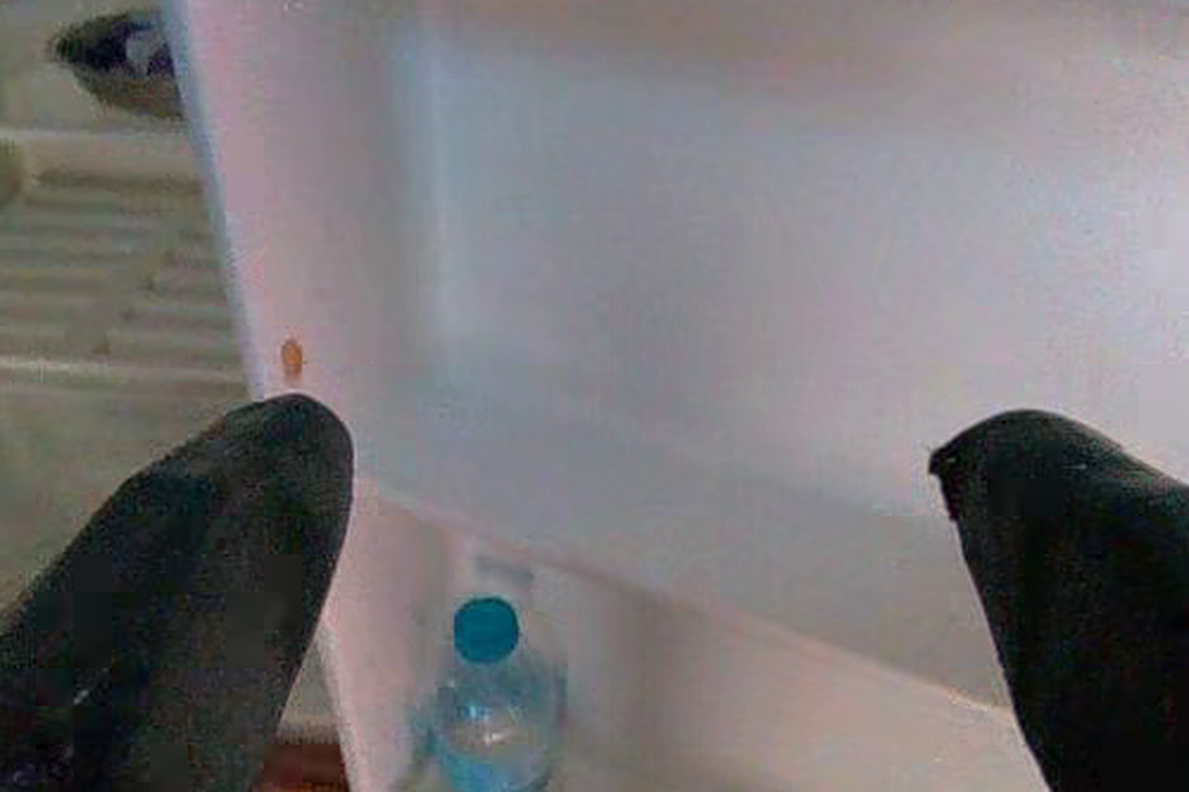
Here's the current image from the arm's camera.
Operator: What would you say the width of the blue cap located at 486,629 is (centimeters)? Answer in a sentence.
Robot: Edge to edge, the blue cap located at 486,629 spans 2.9 centimeters.
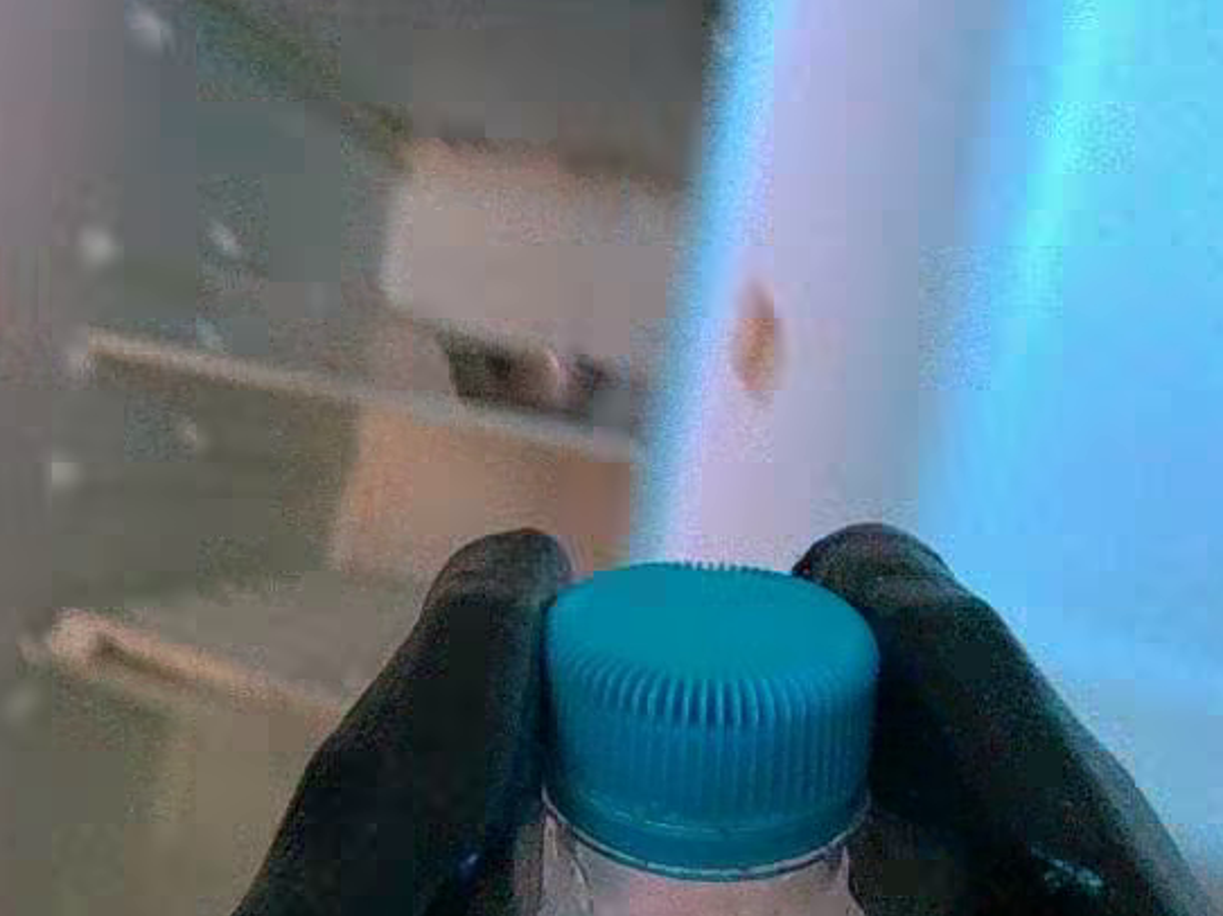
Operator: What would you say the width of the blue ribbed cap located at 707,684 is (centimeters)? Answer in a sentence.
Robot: Edge to edge, the blue ribbed cap located at 707,684 spans 2.5 centimeters.
